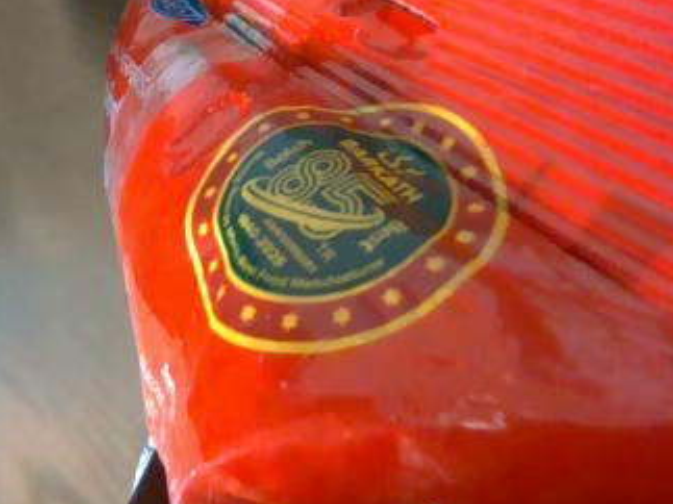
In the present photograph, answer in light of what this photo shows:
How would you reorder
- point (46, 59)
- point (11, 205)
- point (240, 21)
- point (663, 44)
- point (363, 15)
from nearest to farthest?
point (663, 44) → point (363, 15) → point (240, 21) → point (46, 59) → point (11, 205)

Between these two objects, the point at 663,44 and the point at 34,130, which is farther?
the point at 34,130

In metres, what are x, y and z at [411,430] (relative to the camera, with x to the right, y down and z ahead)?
(0.007, 0.016, 0.064)

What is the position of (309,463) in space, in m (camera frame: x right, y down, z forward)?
(-0.003, 0.019, 0.064)

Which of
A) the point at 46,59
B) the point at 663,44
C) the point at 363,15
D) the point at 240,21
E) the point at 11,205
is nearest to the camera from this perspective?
the point at 663,44

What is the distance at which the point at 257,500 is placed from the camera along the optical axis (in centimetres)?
6.4

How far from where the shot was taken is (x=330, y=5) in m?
0.12

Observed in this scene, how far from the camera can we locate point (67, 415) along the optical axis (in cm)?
23.5

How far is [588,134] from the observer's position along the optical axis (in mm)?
94

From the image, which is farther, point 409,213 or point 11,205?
point 11,205

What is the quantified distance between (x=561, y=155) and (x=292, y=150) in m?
0.04

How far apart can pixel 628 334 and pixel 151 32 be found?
0.352 feet

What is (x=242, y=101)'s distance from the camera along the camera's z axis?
0.351 ft

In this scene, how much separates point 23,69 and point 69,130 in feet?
0.13

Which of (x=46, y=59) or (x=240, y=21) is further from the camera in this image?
(x=46, y=59)

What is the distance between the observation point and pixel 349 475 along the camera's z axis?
63 millimetres

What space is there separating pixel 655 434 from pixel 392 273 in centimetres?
3.0

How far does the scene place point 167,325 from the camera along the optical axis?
0.263 ft

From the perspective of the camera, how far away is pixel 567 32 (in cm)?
9.3

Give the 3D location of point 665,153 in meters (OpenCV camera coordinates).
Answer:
(0.040, -0.012, 0.088)

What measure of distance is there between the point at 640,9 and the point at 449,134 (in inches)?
1.16

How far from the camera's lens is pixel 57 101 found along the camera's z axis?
20.6cm

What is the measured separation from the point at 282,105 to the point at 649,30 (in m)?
0.05
